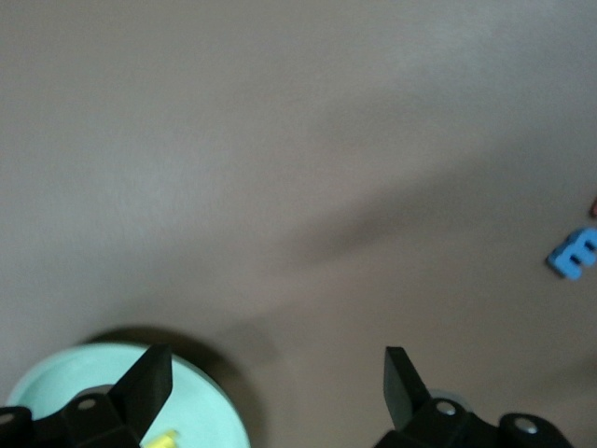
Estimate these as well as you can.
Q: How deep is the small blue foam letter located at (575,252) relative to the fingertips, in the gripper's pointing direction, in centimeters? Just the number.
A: 10.3
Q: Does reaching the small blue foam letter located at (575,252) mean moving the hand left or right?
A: right
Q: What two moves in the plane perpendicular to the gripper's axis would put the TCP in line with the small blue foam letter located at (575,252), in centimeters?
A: 21.1 right, then 3.5 up
